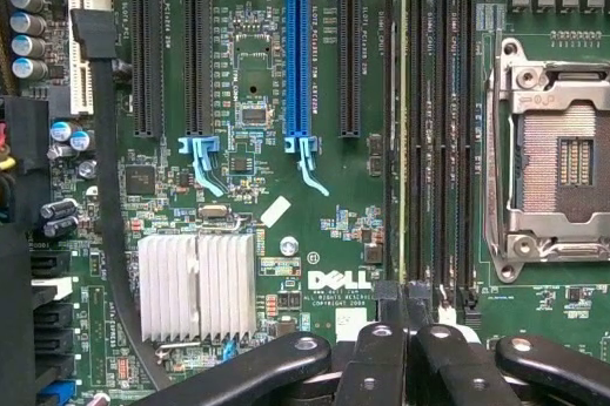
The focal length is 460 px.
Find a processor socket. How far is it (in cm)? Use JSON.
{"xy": [574, 161], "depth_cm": 19.5}
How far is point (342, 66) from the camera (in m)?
0.19
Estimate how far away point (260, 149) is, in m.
0.19
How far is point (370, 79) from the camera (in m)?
0.19
